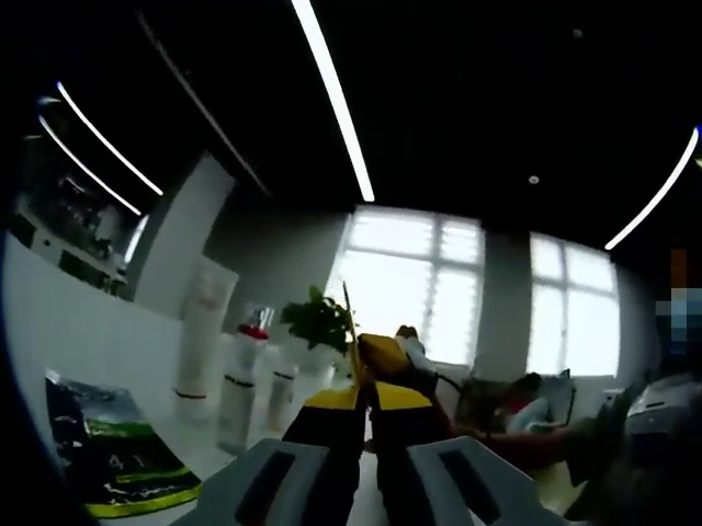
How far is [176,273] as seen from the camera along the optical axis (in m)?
2.08

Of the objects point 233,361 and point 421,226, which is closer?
point 233,361

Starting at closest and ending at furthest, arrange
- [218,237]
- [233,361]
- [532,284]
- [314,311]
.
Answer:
[233,361]
[314,311]
[532,284]
[218,237]

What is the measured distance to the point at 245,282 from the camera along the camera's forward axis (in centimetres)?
293.3

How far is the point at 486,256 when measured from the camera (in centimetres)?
251.8

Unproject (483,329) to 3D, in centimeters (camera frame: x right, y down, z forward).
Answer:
(129.4, 55.8, 222.5)

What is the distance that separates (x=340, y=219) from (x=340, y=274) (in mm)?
768

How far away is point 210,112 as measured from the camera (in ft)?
5.39

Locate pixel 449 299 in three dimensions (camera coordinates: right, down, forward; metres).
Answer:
(0.956, 0.248, 2.449)

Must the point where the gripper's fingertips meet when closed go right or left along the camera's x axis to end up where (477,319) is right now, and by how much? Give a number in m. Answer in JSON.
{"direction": "right", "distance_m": 1.253}

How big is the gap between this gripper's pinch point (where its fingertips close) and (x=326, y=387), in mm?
622

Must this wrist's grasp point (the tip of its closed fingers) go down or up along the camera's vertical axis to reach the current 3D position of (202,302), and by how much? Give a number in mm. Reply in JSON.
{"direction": "up", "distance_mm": 23}

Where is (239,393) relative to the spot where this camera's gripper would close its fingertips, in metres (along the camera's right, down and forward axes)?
(-0.109, 0.056, 0.047)

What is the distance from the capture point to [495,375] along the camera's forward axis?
6.551ft

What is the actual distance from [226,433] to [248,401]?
0.05 m

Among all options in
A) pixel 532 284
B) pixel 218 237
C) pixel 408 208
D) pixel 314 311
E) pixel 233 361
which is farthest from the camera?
pixel 218 237

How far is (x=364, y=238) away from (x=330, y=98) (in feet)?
5.84

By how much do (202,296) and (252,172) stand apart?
3057 millimetres

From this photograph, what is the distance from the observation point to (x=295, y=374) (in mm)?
284

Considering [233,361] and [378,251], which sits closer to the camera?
[233,361]

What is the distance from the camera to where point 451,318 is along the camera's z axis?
236.9 cm

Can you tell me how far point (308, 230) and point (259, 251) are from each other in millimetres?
791

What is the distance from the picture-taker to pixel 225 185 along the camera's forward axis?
2.60 metres

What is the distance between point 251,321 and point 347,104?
1.86 meters

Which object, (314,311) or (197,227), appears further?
(197,227)

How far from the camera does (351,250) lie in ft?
9.50

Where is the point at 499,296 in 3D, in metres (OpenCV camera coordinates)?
(1.550, 0.216, 2.310)
